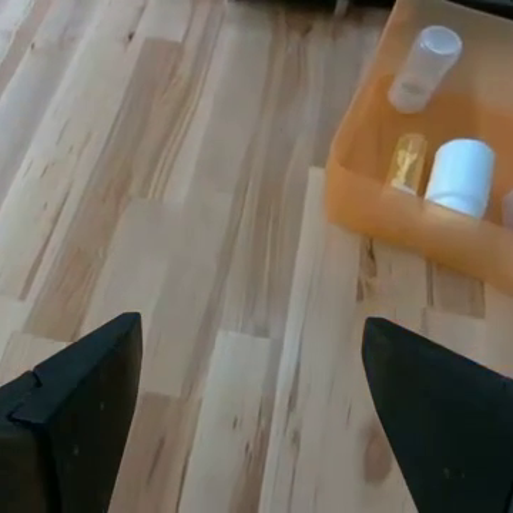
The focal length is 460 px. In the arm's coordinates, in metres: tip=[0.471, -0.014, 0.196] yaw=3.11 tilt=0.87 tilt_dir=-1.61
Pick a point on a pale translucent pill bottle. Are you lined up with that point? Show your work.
Pale translucent pill bottle: at (436, 47)
Going straight down, the gripper lands at: (232, 452)
Error right in the image: about 0.149 m
Error up in the image: about 0.259 m
Image right, in the arm's axes = (cos(yaw), sin(yaw)) = (cos(3.11), sin(3.11)) = (-1.000, 0.032)
Image up, in the arm's axes = (-sin(yaw), cos(yaw)) = (-0.032, -1.000)
Move = error right * image right + error up * image up = 0.149 * (-1.000, 0.032) + 0.259 * (-0.032, -1.000) = (-0.157, -0.254) m
Target = tip + move = (0.471, -0.014) + (-0.157, -0.254) = (0.314, -0.268) m
Distance to move = sqrt((-0.157)^2 + (-0.254)^2) = 0.299 m
Lined up (within 0.02 m)? 0.299 >= 0.02, so no
